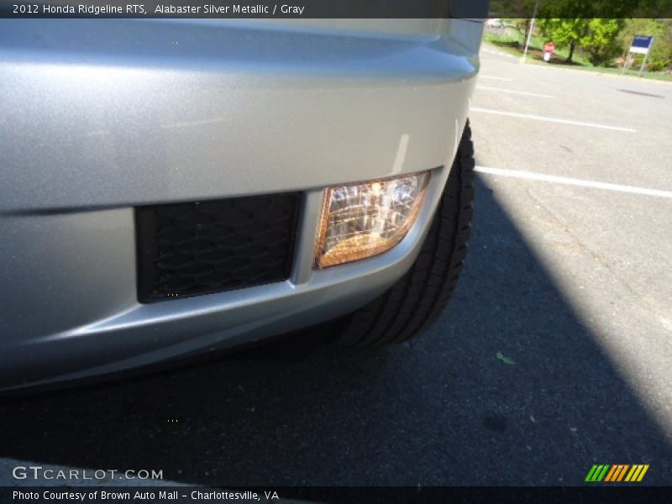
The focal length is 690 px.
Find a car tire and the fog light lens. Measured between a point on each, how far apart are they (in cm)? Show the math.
Car tire: at (424, 270), depth ~ 133.8 cm
Fog light lens: at (367, 217), depth ~ 107.3 cm
Difference across the image ~ 15.1 cm
Depth difference = 133.8 - 107.3 = 26.5 cm
Total distance = sqrt(difference across the image**2 + depth difference**2) = sqrt(15.1**2 + 26.5**2) = 30.5 cm
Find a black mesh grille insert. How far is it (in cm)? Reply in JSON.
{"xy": [214, 244], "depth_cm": 98.4}
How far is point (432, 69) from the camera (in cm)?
102.3
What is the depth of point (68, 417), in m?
1.303
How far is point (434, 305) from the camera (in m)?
1.381
